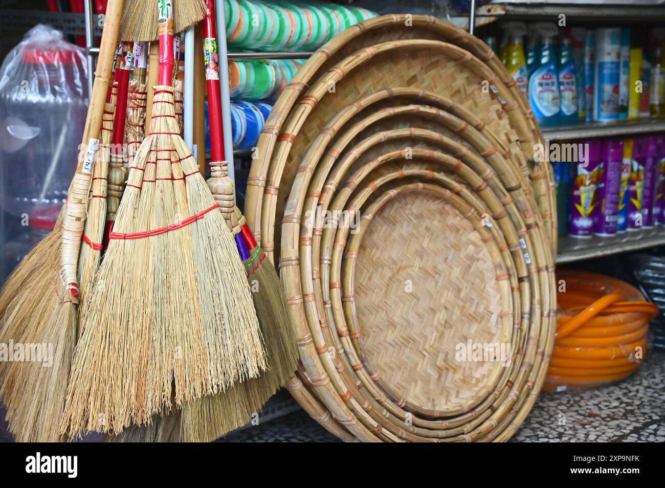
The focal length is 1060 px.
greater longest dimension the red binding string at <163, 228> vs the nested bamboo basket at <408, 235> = the nested bamboo basket
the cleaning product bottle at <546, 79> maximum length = 25 centimetres
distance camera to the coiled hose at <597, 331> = 248 centimetres
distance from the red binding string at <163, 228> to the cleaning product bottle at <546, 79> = 123 centimetres
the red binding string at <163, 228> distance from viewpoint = 176 centimetres
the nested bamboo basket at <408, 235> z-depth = 220 centimetres
